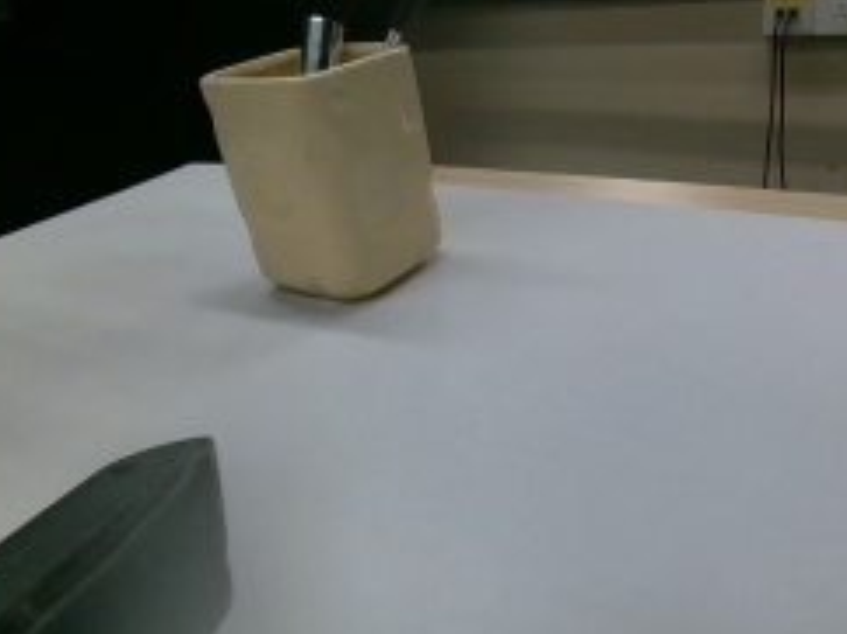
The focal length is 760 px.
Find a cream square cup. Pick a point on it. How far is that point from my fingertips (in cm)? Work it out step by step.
Where the fingertips would meet: pixel (583, 456), depth ~ 11.2 cm
Cream square cup: pixel (320, 134), depth ~ 33.4 cm
Ahead = object depth - fingertip depth = 33.4 - 11.2 = 22.2 cm
Right of the fingertips ~ -9.8 cm
Down from the fingertips ~ -12.9 cm
Straight-line distance = sqrt(ahead**2 + right**2 + down**2) = sqrt(22.2**2 + (-9.8)**2 + (-12.9)**2) = 27.5 cm
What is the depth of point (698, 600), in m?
0.203
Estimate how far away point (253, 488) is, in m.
0.266
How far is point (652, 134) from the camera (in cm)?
154.3
